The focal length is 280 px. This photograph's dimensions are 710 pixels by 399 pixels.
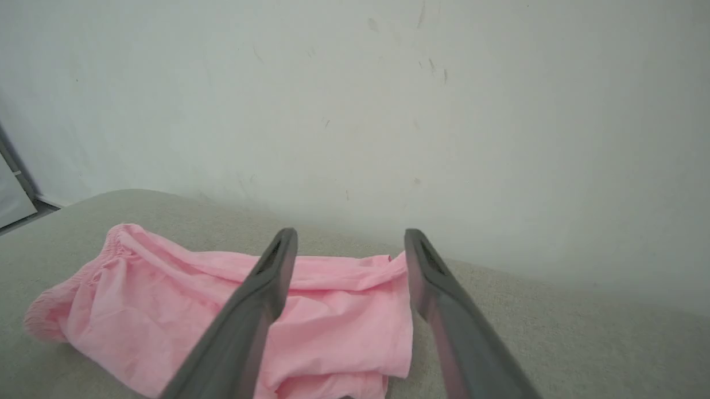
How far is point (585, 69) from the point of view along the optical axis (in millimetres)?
290

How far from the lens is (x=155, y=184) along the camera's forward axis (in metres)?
0.77

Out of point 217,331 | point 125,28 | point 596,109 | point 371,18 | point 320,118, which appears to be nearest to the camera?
point 217,331

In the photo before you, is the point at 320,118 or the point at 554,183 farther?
the point at 320,118

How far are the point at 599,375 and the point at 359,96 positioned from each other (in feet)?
1.28

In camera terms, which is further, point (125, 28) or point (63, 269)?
point (125, 28)

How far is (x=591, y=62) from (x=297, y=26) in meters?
0.36

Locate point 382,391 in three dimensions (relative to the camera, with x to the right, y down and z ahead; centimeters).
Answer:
(1.9, 12.9, 17.8)

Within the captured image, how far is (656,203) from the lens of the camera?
30.0 centimetres

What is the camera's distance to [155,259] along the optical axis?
0.28 m

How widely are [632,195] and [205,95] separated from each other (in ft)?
2.20

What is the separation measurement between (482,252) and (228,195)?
541mm

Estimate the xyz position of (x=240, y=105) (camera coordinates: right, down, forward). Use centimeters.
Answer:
(-20.6, -16.9, 51.8)

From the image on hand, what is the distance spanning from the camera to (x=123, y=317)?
223mm

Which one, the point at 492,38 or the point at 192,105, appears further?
the point at 192,105

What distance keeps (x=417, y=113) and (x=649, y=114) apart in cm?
24.1

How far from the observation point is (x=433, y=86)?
363mm

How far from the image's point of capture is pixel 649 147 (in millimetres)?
288

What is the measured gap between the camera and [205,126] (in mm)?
584

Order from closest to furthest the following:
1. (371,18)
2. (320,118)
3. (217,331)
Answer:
(217,331), (371,18), (320,118)

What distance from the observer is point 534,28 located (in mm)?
298

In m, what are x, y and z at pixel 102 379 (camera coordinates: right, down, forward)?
(-0.201, 0.142, 0.202)

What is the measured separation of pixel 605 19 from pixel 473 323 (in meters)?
0.36
